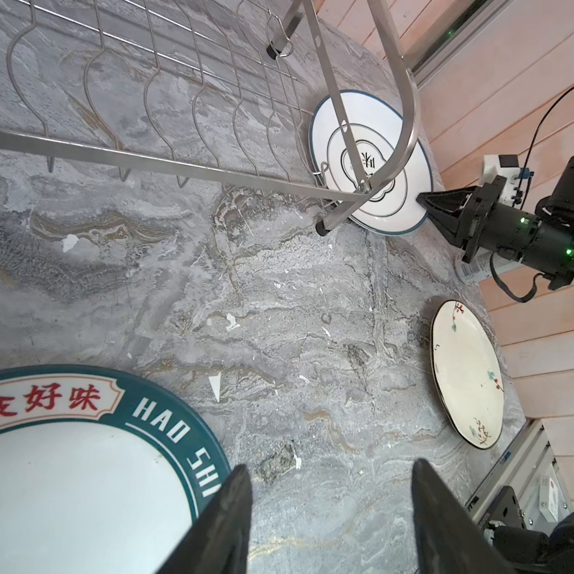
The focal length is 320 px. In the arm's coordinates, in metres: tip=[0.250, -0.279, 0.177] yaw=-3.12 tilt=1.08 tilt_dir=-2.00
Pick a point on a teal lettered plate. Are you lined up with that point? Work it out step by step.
Teal lettered plate: pixel (30, 472)
Going straight down, the gripper lands at: (168, 474)
Gap right in the picture ≈ -0.068 m
Gap up in the picture ≈ 0.002 m
Picture right, in the arm's axes = (cos(yaw), sin(yaw)) = (cos(-3.12), sin(-3.12)) = (-1.000, -0.022)
Picture up, in the arm's axes = (-sin(yaw), cos(yaw)) = (0.022, -1.000)
Move = gap right × picture right + gap up × picture up = -0.068 × (-1.000, -0.022) + 0.002 × (0.022, -1.000) = (0.068, -0.001) m
Goal = tip + move = (0.250, -0.279) + (0.068, -0.001) = (0.318, -0.280) m
Distance to move = √(0.068² + (-0.001)²) = 0.068 m
Lined up (within 0.02 m)? 0.068 ≥ 0.02, so no
